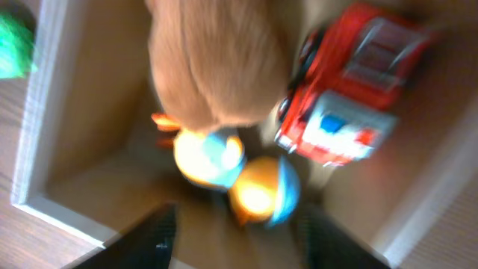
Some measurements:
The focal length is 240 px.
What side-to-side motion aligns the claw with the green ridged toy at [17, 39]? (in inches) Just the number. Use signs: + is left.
7.2
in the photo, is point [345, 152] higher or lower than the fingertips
higher
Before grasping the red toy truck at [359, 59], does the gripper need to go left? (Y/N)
N
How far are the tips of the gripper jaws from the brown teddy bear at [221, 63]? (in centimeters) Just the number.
7.7
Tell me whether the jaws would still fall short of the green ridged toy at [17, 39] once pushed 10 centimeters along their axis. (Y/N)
Y
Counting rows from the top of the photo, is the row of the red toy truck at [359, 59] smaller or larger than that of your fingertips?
smaller
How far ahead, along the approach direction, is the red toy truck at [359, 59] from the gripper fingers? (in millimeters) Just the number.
67
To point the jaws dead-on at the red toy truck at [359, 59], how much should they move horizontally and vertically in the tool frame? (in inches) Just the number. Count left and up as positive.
-2.7, 2.1
